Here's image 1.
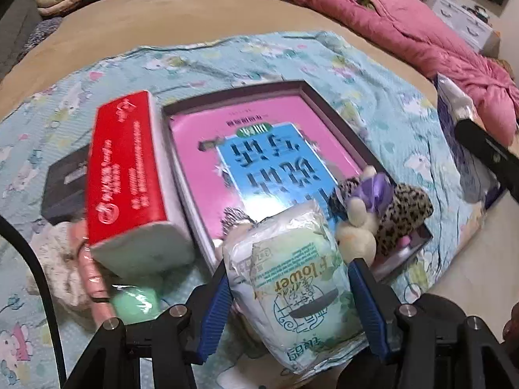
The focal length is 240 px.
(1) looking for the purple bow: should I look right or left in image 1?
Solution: right
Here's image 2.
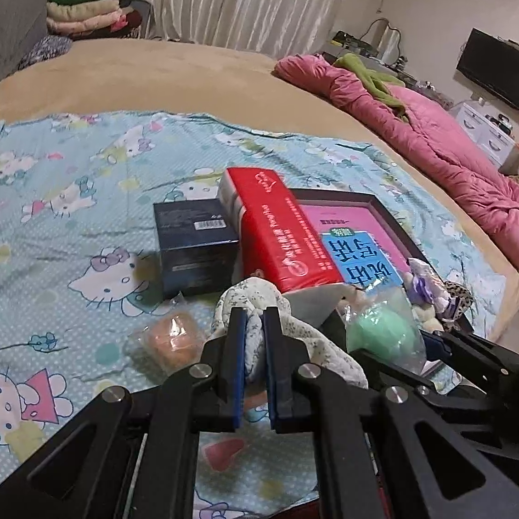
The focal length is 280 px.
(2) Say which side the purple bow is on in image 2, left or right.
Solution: left
